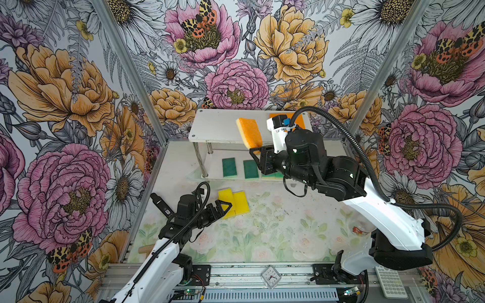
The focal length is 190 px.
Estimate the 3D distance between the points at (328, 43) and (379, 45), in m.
0.229
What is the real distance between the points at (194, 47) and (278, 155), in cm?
71.2
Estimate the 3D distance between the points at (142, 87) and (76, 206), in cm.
63.0
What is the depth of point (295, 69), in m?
0.947
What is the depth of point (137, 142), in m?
0.991
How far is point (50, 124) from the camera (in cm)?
55.3
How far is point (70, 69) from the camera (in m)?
0.617
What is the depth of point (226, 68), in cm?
94.5
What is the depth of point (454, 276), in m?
0.630
